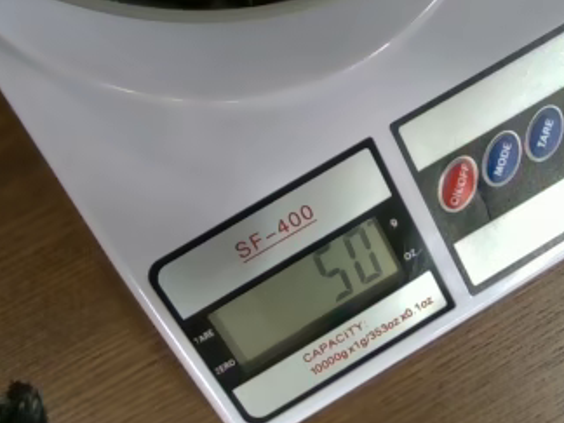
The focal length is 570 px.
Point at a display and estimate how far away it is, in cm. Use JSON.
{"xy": [335, 279], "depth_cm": 15.5}
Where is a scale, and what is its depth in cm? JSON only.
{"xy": [340, 155], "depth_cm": 14.8}
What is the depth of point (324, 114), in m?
0.145
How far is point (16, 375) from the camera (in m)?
0.164
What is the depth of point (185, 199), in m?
0.143
